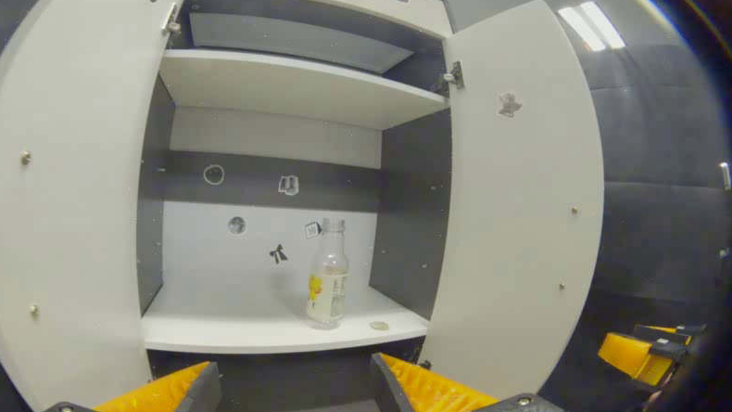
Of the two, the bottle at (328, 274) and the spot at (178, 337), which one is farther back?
The bottle at (328, 274)

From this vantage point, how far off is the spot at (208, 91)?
Approximately 0.456 m

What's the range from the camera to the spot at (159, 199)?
Approximately 0.480 m

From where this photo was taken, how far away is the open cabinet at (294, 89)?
Approximately 0.483 m

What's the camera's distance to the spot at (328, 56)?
Approximately 0.619 m

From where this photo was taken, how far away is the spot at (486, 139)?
Approximately 0.445 m

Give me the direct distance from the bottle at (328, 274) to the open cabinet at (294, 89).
Approximately 0.368 m

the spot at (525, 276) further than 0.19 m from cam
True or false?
True

